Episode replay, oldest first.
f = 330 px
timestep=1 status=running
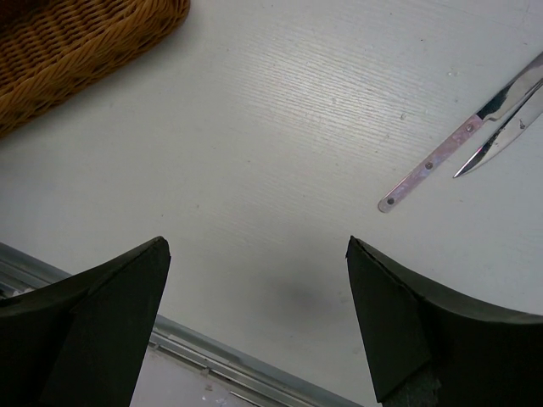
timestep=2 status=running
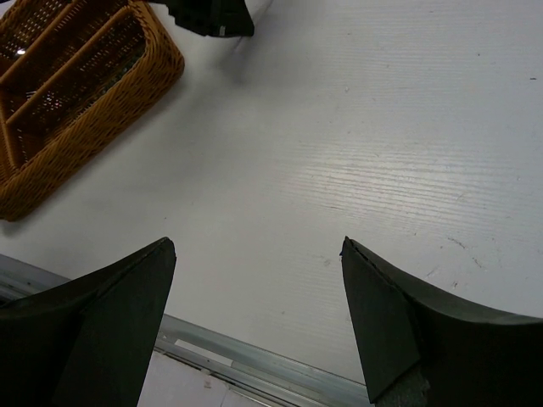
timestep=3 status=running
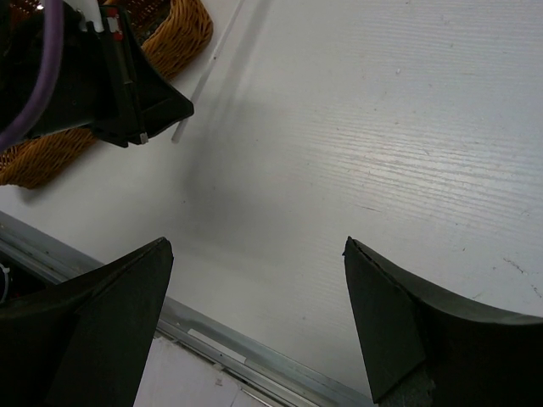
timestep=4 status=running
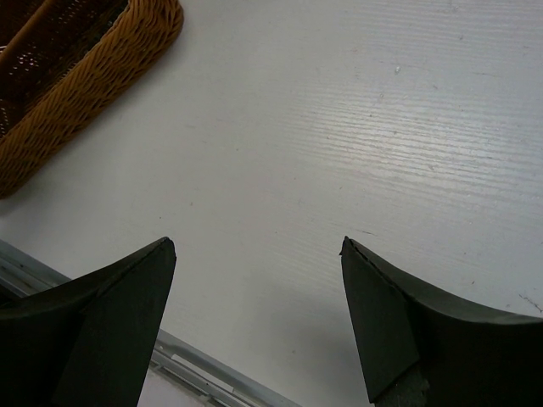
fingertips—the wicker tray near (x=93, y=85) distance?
Approx. 0.304 m.

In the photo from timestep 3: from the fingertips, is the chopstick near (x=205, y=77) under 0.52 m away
Yes.

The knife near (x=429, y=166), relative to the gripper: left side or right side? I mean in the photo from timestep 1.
Right.

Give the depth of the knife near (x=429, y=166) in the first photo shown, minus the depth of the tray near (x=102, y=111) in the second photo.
-0.116 m.

